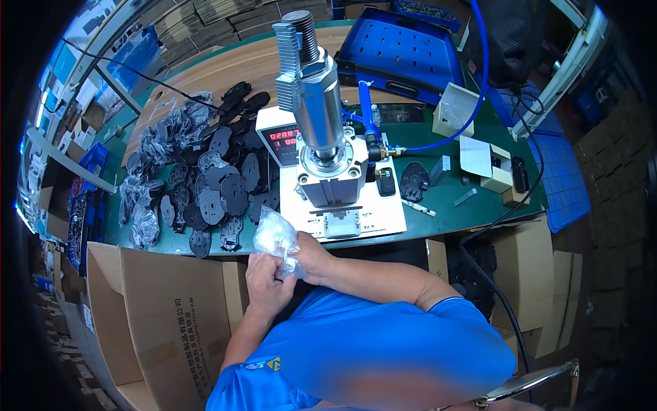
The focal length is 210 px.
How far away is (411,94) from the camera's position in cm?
58.8

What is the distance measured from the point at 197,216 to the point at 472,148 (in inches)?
32.71

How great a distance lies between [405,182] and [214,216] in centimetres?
53.1

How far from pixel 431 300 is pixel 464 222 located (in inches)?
11.16

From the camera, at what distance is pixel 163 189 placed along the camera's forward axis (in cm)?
57.6

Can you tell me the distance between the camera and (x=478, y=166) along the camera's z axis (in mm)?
491

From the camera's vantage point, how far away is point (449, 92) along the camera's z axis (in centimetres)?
48.9

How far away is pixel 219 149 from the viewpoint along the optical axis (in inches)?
21.56

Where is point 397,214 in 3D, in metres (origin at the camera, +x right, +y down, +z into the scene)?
(0.136, 0.027, 0.497)

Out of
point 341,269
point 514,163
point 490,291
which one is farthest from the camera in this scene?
point 490,291

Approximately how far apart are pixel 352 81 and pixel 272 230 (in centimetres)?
51.8

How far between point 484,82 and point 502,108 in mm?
686

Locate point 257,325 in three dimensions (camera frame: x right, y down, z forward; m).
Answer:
(-0.158, 0.232, 0.328)

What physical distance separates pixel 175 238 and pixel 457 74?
47.26 inches

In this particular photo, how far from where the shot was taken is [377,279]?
370 mm

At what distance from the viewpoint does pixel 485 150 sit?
1.656 ft

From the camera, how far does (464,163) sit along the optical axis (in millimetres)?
496

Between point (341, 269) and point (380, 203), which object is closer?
point (341, 269)

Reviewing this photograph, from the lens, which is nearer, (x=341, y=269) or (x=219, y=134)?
(x=341, y=269)

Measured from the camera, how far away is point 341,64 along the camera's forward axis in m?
0.533

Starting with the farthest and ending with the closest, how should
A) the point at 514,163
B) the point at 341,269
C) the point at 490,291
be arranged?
the point at 490,291
the point at 514,163
the point at 341,269

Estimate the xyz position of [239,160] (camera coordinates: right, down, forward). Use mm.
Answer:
(-297, -123, 553)

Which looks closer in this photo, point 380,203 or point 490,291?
point 380,203
